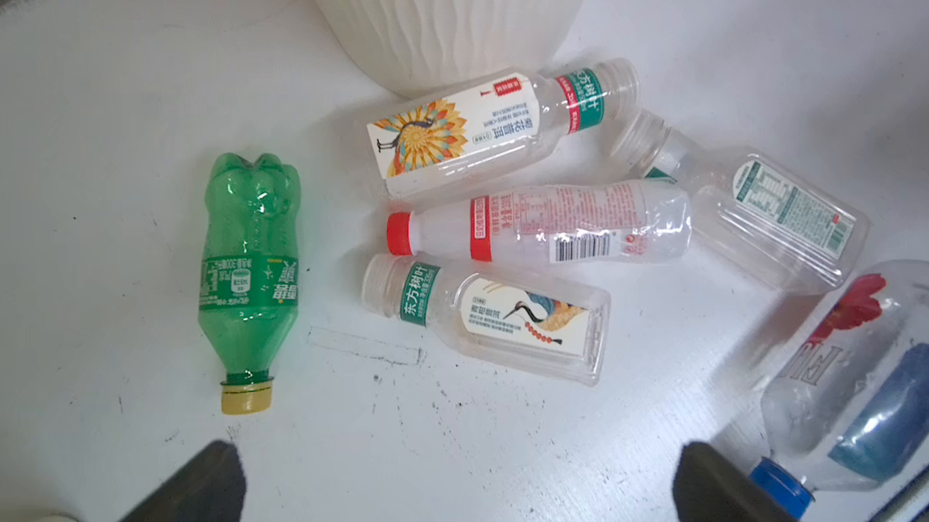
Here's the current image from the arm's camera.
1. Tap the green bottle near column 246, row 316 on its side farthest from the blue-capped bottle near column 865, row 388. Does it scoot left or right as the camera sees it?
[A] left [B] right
B
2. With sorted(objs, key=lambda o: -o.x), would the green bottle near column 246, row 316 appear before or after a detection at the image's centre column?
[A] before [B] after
B
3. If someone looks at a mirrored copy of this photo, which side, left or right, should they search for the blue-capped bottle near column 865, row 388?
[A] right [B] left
B
